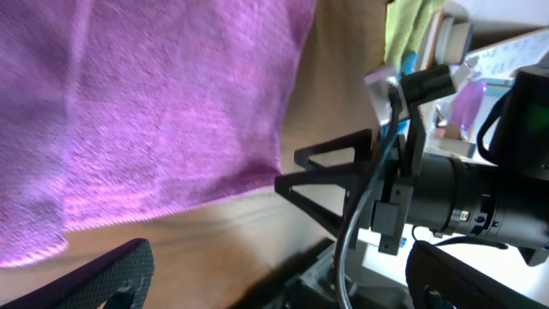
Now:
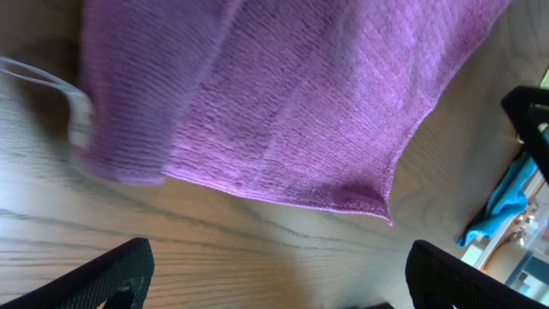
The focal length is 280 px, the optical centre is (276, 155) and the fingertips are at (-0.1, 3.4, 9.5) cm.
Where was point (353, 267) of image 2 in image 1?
[280, 225]
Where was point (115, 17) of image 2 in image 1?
out of view
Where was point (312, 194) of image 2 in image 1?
[213, 190]
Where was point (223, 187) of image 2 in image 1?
[130, 218]
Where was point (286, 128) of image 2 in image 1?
[167, 151]
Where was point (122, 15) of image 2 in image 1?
out of view
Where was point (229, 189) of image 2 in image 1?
[136, 217]
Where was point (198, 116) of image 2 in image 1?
[81, 177]
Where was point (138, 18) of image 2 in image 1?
out of view
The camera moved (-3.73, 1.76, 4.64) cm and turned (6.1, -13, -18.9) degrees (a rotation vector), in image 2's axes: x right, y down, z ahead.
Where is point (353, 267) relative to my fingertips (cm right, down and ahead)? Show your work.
Match in image 1: (280, 225)
Lens distortion: small
Without the rotation = (280, 225) rotated by (-6.1, 13, 18.9) degrees = (315, 267)
Parallax in x = 315 - 353 = -38 px
Pixels from centre = 315 - 276 = 39 px
Depth = (focal length * move right - pixels from centre * move ahead) / parallax = (280 * (-3.73) - 39 * 4.64) / (-38) = (-1044.4 - 180.96) / (-38) = -1225.36 / (-38) = 32.2 cm
Right of the camera ≈ 8.9 cm
Down from the camera ≈ 13.0 cm
Offset = (right, down, depth) - fingertips = (8.9, 13.0, 32.2) - (-0.1, 3.4, 9.5) = (9.0, 9.6, 22.7) cm
Between the fingers? no
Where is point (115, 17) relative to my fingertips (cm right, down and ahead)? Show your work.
Match in image 1: out of view, so can't triangulate
Depth by eye ≈ 9.2 cm
Right of the camera ≈ -5.4 cm
Down from the camera ≈ -4.6 cm
Offset = (right, down, depth) - fingertips = (-5.4, -4.6, 9.2) - (-0.1, 3.4, 9.5) = (-5.3, -8.0, -0.3) cm
Between the fingers? no
